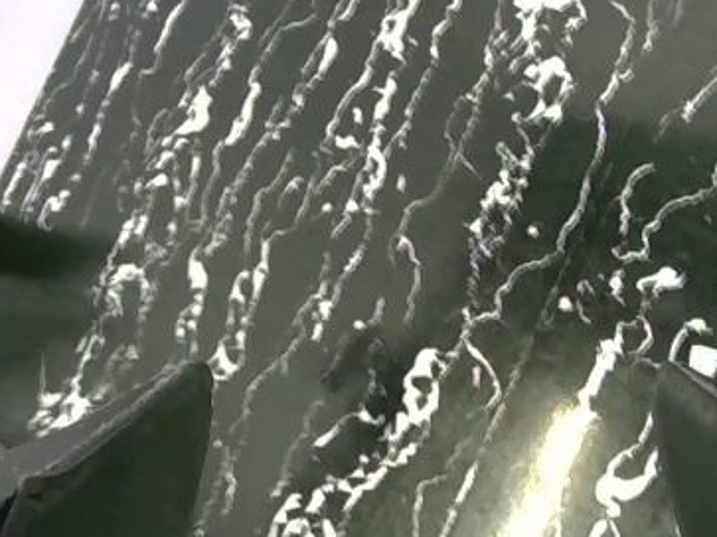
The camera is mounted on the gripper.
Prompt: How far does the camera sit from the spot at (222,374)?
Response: 55 centimeters

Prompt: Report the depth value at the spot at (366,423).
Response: 47 centimeters

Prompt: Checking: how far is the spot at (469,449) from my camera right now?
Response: 42 centimeters

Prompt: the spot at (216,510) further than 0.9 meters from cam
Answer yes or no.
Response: No

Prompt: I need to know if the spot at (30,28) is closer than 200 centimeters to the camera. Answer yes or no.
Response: Yes

